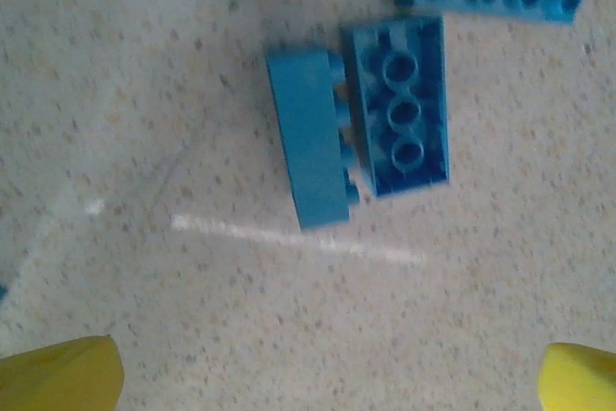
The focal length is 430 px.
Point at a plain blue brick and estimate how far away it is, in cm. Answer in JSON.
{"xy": [312, 115], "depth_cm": 14.1}
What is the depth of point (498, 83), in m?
0.181
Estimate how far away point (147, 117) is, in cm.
16.2
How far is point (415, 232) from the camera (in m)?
0.207
